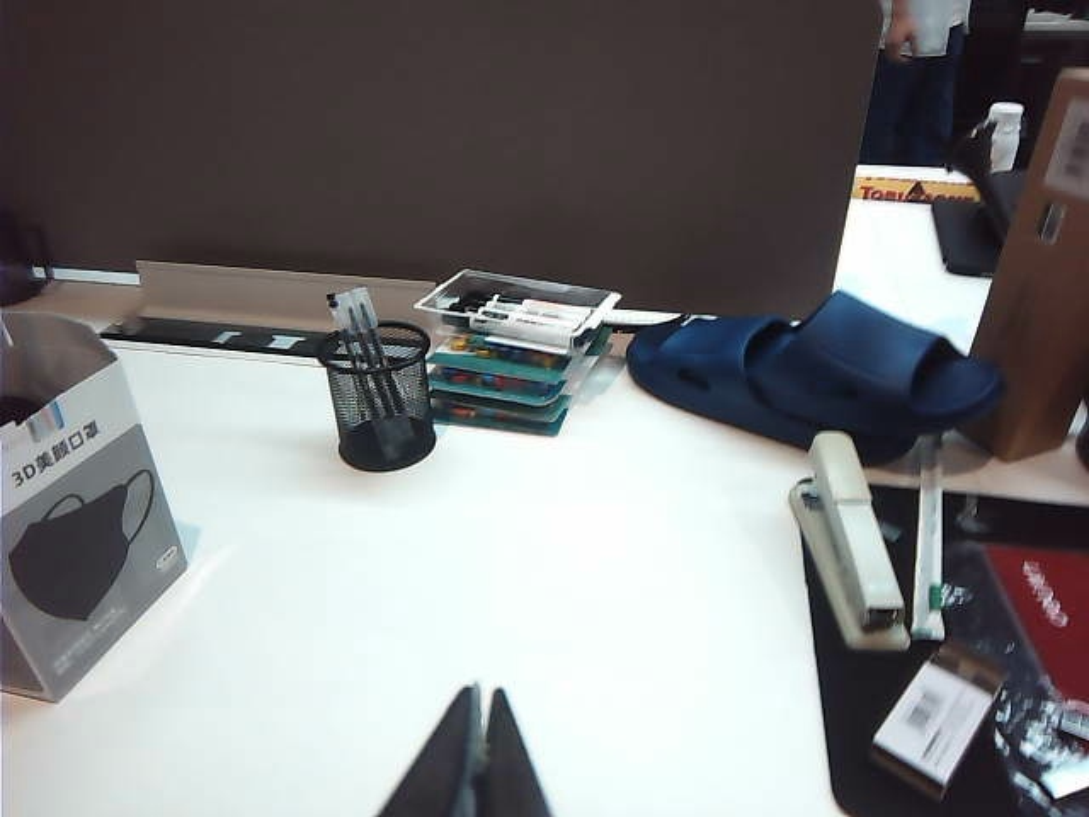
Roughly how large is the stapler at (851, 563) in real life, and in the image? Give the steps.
Real span ≈ 14.8 cm
Edge pixels: (811, 443), (880, 650)
Span in pixels = sqrt((880 - 811)^2 + (650 - 443)^2) = 218 px
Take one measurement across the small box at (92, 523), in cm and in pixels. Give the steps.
Real span ≈ 20.3 cm
Edge pixels: (92, 332), (92, 664)
Span in pixels = 664 - 332 = 332 px
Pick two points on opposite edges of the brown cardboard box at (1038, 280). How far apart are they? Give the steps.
Real span ≈ 29.2 cm
Edge pixels: (1020, 457), (1060, 76)
Span in pixels = sqrt((1060 - 1020)^2 + (457 - 76)^2) = 383 px
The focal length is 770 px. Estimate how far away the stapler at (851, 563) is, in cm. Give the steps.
Depth = focal length * real span / span in pixels = 770 * 14.8 / 218 = 52.3 cm
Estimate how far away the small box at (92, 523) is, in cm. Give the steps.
Depth = focal length * real span / span in pixels = 770 * 20.3 / 332 = 47.1 cm
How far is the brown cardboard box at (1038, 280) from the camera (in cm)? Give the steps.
Depth = focal length * real span / span in pixels = 770 * 29.2 / 383 = 58.7 cm
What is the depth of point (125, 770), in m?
0.42
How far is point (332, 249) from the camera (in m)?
0.89
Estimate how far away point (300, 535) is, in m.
0.58
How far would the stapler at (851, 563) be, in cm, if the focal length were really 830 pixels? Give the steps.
Depth = focal length * real span / span in pixels = 830 * 14.8 / 218 = 56.3 cm
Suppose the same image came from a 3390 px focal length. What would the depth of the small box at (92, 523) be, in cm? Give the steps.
Depth = focal length * real span / span in pixels = 3390 * 20.3 / 332 = 207.3 cm
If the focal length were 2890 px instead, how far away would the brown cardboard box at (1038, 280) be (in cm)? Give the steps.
Depth = focal length * real span / span in pixels = 2890 * 29.2 / 383 = 220.3 cm
